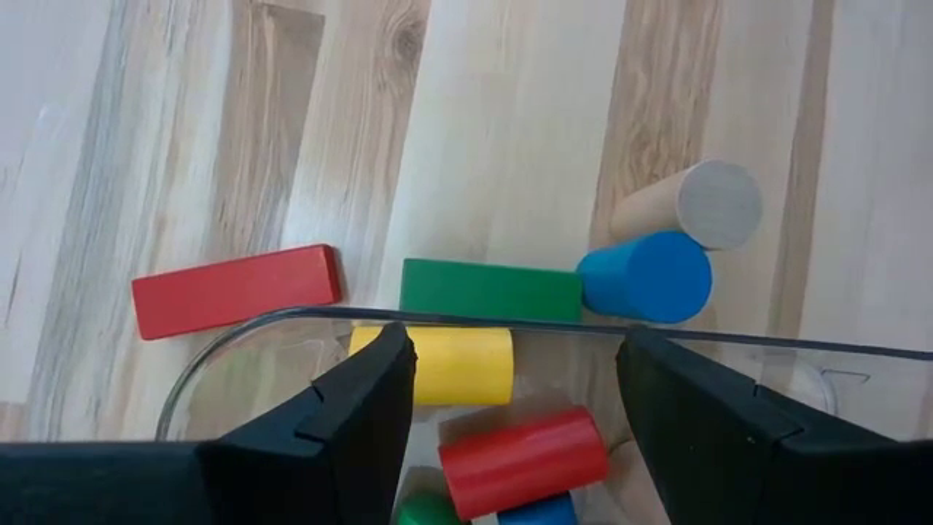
- Must the end effector translate rightward to align with the red bar at (201,298)?
- no
- Can you confirm the jaws are lined up with the tan cylinder at (701,203) to within 4 cm?
- no
- Is my end effector aligned on the yellow cylinder at (464,369) inside 2 cm?
- no
- How far is it, along the gripper's heading, from the fingertips to the yellow cylinder at (464,369)?
- 5 cm or so.
- Gripper aimed at the blue cylinder at (646,276), within 2 cm?
- no
- How far is the red cylinder at (522,464) from the fingertips, broken down into sideways, up-down and forward-back?
- Head 1 cm right, 7 cm down and 4 cm forward.
